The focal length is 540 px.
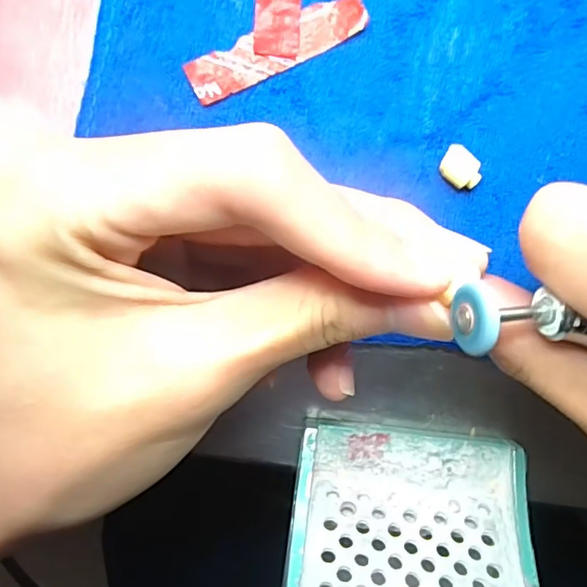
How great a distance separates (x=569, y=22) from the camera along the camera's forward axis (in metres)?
0.175

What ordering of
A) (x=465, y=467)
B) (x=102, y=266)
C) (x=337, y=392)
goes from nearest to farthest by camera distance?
(x=102, y=266)
(x=337, y=392)
(x=465, y=467)

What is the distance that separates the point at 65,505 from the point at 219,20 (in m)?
0.146

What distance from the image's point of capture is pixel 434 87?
17.6 centimetres

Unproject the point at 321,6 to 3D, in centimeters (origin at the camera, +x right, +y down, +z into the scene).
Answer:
(1.0, -9.0, 17.8)

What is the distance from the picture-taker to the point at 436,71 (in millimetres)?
176

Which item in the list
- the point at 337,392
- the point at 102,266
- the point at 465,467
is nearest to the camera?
the point at 102,266

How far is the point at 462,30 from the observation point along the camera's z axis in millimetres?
176

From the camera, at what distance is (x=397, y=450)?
170mm

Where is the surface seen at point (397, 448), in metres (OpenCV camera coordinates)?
(0.034, 0.051, 0.170)

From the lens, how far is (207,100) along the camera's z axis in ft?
0.584

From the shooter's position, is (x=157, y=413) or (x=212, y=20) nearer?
(x=157, y=413)

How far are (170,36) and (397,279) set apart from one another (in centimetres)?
12.3

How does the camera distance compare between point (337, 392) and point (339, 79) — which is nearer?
point (337, 392)

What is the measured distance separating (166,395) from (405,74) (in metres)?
0.127

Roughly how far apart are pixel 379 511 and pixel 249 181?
4.55 inches

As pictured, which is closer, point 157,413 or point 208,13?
point 157,413

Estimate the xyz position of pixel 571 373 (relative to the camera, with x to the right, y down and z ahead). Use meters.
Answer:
(0.062, 0.018, 0.112)

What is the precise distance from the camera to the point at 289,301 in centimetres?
12.2

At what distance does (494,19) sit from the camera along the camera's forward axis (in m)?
0.176

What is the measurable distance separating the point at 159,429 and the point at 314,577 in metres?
0.067

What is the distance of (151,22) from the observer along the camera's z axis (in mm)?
181
